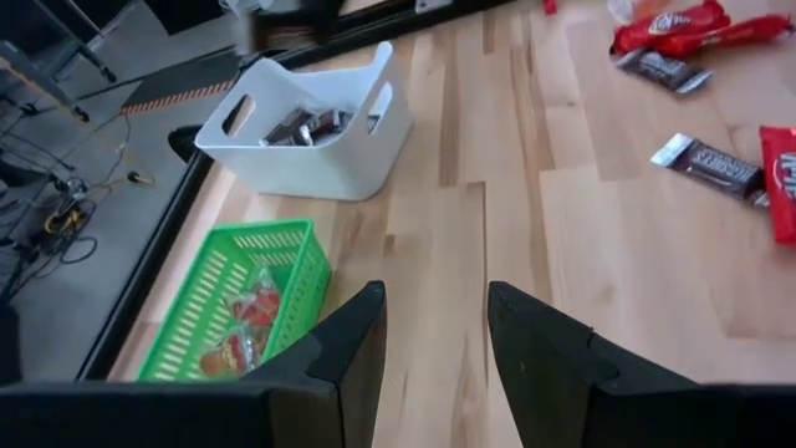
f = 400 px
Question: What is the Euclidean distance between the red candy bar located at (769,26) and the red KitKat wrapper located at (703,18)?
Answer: 4.5 centimetres

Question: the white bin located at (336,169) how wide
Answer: 21.7 centimetres

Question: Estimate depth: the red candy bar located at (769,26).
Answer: 30.6 centimetres

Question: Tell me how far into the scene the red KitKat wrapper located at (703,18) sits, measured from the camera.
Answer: 33.2 centimetres

